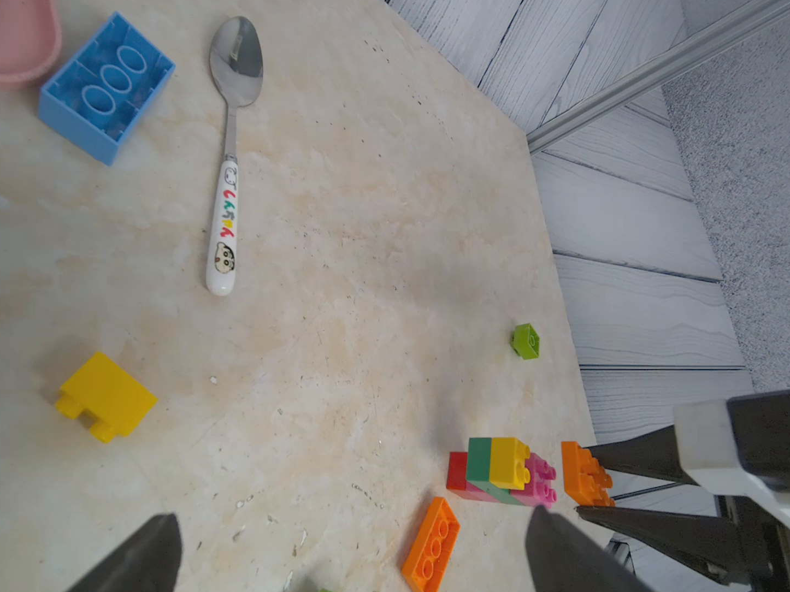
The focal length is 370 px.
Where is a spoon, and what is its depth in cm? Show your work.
Position in the image: (236, 64)
Edge pixels: (232, 288), (237, 16)
Size in the image = sqrt((237 - 232)^2 + (288 - 16)^2) = 272 px
Physical size ≈ 17.3 cm
Distance = focal length * physical size / size in the image = 370 * 17.3 / 272 = 23.5 cm
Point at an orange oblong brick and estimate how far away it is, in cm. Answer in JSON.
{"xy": [586, 478], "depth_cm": 22.6}
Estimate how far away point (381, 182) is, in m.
0.360
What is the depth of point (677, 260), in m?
0.609
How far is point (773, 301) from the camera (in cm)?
55.1
